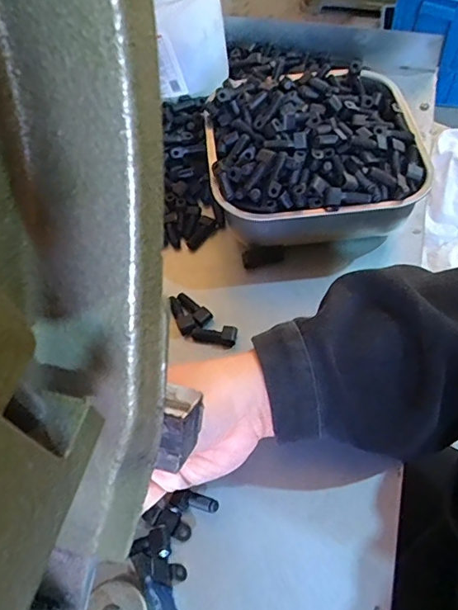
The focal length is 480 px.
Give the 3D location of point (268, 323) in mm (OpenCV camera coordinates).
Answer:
(32, 15, 389)

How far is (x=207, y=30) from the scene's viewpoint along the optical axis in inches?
18.79

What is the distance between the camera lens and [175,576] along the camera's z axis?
0.29 m

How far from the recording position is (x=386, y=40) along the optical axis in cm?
55.4

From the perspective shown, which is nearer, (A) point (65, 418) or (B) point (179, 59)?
(A) point (65, 418)

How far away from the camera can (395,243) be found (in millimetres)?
425

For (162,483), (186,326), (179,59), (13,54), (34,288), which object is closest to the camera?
(13,54)

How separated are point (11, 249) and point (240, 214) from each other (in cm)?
27.2

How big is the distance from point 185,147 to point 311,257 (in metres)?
0.17

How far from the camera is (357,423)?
0.947 ft

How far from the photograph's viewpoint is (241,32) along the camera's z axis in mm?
587

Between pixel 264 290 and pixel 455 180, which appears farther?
pixel 455 180

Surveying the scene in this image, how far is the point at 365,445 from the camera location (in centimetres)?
29.2

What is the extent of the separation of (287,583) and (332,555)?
1.28 inches

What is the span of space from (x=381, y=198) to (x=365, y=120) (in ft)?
0.27

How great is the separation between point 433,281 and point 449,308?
2.9 centimetres

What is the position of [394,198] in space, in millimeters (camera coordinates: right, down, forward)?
(127, -82, 369)

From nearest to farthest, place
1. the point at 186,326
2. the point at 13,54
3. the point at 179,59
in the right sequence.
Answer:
the point at 13,54 < the point at 186,326 < the point at 179,59

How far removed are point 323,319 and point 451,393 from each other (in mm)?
97

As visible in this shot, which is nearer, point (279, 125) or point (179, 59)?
point (279, 125)

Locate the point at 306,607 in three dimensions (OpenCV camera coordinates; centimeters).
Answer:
(4.6, 18.1, 28.7)

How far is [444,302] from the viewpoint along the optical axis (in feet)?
1.00

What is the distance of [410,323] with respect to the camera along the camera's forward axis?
29.5 cm
